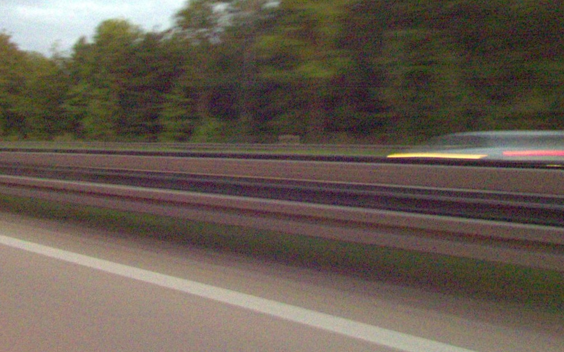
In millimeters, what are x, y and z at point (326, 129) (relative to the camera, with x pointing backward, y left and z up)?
(-50543, -3827, 4027)

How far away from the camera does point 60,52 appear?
70978 mm

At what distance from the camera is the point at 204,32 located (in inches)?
2309

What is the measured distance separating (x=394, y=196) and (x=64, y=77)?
71656 millimetres

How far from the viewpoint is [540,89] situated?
3919cm

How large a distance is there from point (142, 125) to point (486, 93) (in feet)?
123

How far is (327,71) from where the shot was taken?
150 feet

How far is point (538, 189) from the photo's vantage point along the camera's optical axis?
461 cm

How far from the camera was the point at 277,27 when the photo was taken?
178ft

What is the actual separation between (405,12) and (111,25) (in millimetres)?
34723

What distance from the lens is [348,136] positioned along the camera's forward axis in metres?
51.3

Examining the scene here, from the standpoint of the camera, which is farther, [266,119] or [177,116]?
[177,116]

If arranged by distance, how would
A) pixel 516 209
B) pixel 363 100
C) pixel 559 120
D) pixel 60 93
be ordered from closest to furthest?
pixel 516 209 < pixel 559 120 < pixel 363 100 < pixel 60 93

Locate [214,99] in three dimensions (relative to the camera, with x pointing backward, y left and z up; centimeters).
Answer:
(-6630, 801, 879)

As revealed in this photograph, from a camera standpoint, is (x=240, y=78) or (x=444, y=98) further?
(x=240, y=78)

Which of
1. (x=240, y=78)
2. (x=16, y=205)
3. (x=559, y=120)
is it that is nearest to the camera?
(x=16, y=205)

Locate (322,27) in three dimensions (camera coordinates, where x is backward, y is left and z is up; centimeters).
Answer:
(-4881, -342, 1244)

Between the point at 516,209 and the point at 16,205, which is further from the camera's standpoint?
the point at 16,205

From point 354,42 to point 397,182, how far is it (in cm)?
5624

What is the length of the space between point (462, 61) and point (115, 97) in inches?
1647

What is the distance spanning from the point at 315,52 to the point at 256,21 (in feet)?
37.9

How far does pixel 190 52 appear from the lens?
191 feet

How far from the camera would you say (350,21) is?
48.6 metres
